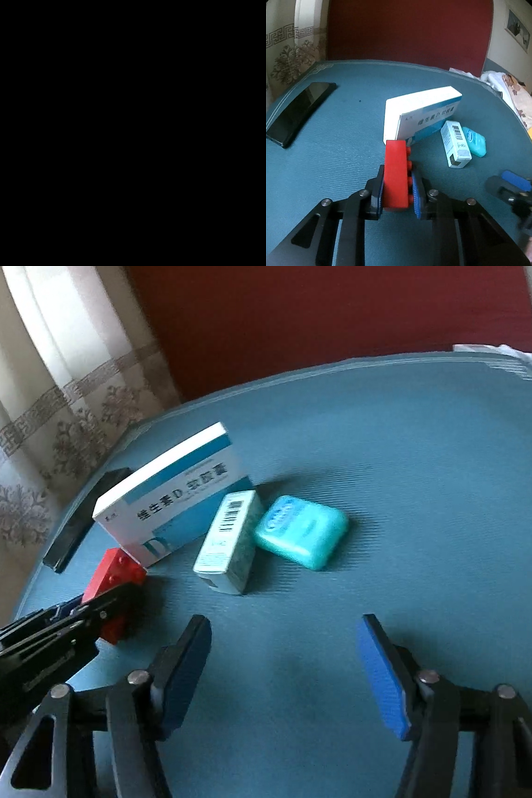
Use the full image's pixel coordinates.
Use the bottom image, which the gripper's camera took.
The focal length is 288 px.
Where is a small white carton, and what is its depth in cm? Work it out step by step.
Position in the image: (230, 542)
Edge pixels: (206, 533), (255, 545)
Size in the image = sqrt((255 - 206)**2 + (545 - 533)**2) = 50 px
Real size ~ 3.0 cm
Depth = focal length * real size / size in the image = 288 * 3.0 / 50 = 17.3 cm
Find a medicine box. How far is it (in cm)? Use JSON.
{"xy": [176, 503], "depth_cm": 18.6}
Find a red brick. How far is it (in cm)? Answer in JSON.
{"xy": [113, 575], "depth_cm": 17.3}
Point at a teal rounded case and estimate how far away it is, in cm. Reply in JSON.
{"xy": [301, 531], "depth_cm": 15.4}
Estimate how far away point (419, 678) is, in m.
0.07
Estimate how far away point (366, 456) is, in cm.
20.2
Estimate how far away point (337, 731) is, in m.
0.10
